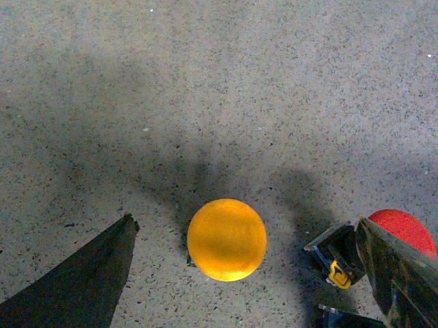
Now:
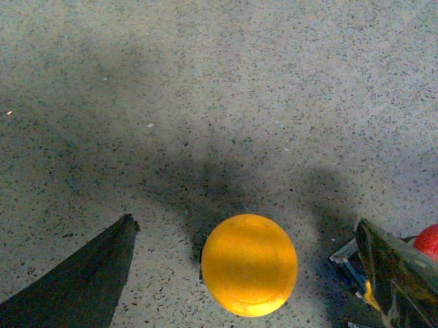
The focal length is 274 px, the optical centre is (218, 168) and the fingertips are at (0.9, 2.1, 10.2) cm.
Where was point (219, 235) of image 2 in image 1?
[202, 214]
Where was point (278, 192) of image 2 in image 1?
[259, 190]
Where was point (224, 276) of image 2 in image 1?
[205, 246]
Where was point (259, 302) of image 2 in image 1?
[233, 268]
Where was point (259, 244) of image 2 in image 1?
[234, 222]
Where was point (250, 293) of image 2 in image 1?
[226, 260]
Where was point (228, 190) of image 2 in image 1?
[214, 188]
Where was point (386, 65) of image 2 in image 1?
[357, 81]
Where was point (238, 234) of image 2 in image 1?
[218, 213]
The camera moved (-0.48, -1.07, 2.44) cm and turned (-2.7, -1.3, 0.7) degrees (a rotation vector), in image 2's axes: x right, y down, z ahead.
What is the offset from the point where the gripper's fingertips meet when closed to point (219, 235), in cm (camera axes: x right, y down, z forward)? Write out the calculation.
Match in image 1: (202, 214)
Lens distortion: small
Without the rotation = (202, 214) rotated by (2.7, 1.3, -0.7) degrees = (209, 201)
Parallax in y = 201 - 235 = -34 px
Pixels from centre = 201 - 168 = 33 px
Depth = (focal length * move down - pixels from centre * move ahead) / parallax = (274 * (-1.07) - 33 * 2.44) / (-34) = (-293.18 - 80.52) / (-34) = -373.7 / (-34) = 11.0 cm
Right of the camera = (x - centre x) * depth / focal length = (219 - 218) * 11.0 / 274 = 0.0 cm
Down from the camera = (y - centre y) * depth / focal length = (235 - 168) * 11.0 / 274 = 2.7 cm
From the fingertips = (right, down, depth) - fingertips = (0.0, 2.7, 11.0) - (0.9, 2.1, 10.2) = (-0.9, 0.6, 0.8) cm
Between the fingers? yes
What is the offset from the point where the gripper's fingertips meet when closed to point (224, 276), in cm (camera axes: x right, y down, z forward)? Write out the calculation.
Match in image 1: (205, 246)
Lens distortion: small
Without the rotation = (205, 246) rotated by (2.7, 1.3, -0.7) degrees = (212, 232)
Parallax in y = 232 - 276 = -44 px
Pixels from centre = 232 - 168 = 64 px
Depth = (focal length * move down - pixels from centre * move ahead) / parallax = (274 * (-1.07) - 64 * 2.44) / (-44) = (-293.18 - 156.16) / (-44) = -449.34 / (-44) = 10.2 cm
Right of the camera = (x - centre x) * depth / focal length = (224 - 218) * 10.2 / 274 = 0.2 cm
Down from the camera = (y - centre y) * depth / focal length = (276 - 168) * 10.2 / 274 = 4.0 cm
From the fingertips = (right, down, depth) - fingertips = (0.2, 4.0, 10.2) - (0.9, 2.1, 10.2) = (-0.7, 1.9, 0.0) cm
Between the fingers? maybe
